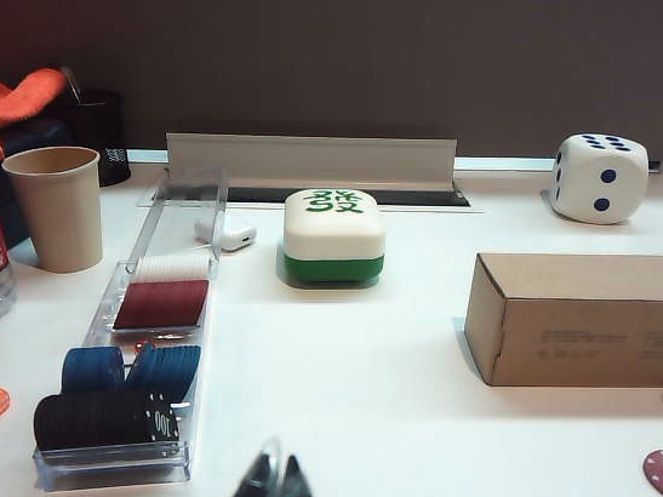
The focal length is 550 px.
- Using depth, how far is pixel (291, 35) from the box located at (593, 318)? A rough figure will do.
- 50 cm
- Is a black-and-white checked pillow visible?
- no
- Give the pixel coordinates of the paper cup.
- (53, 205)
